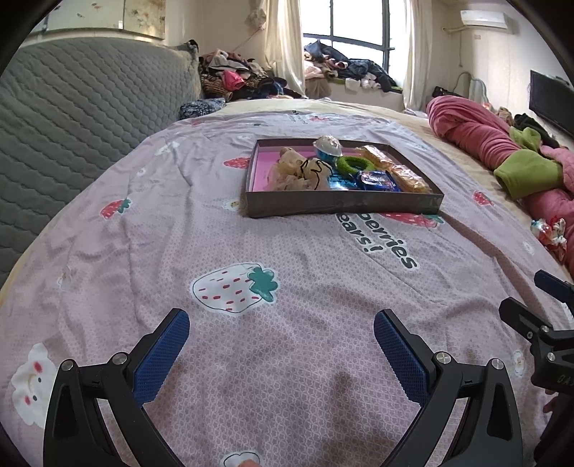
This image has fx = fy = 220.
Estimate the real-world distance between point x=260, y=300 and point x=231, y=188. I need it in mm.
Just about 216 millimetres.
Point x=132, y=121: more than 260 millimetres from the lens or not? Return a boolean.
true
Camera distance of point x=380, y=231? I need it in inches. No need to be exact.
It's 10 inches away.
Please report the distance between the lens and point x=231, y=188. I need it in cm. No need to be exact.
The depth is 33 centimetres.
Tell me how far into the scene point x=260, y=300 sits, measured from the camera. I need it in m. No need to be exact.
0.18 metres.
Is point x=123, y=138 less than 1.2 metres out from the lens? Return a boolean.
true
